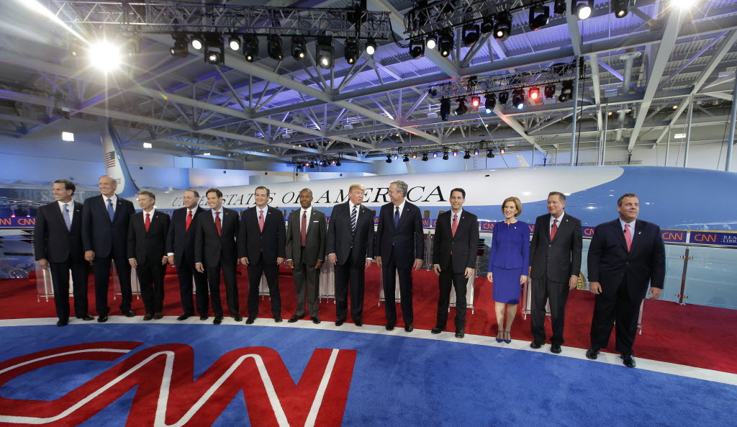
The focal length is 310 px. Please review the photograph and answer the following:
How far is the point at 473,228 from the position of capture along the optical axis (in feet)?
13.5

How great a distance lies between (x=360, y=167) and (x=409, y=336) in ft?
96.0

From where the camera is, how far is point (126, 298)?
16.7 feet

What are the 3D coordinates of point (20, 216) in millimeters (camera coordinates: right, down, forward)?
(-9461, 78, 8328)

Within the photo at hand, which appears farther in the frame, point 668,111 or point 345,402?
point 668,111

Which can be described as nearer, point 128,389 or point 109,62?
point 128,389

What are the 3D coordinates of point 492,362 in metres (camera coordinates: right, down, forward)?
(1.50, 1.80, 3.70)

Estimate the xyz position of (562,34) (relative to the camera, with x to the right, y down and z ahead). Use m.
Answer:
(4.90, -4.53, 7.73)

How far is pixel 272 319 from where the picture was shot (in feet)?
16.2

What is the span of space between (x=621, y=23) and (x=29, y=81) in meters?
19.5

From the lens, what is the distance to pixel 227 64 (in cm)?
743

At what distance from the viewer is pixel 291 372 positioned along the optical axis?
345 cm

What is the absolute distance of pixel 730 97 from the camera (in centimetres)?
1006

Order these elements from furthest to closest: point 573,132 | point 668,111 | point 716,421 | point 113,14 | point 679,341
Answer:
point 668,111 → point 573,132 → point 113,14 → point 679,341 → point 716,421

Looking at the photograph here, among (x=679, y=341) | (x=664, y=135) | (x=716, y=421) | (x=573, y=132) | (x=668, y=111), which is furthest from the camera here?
(x=664, y=135)

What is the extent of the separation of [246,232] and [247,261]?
443 millimetres

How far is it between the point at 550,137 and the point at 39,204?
80.6 feet

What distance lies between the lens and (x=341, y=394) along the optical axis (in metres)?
3.06

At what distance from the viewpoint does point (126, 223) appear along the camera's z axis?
498cm

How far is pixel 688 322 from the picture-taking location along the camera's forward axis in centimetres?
491

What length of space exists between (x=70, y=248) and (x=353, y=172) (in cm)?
2839

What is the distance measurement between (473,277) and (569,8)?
16.3 ft

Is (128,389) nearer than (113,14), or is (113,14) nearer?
(128,389)
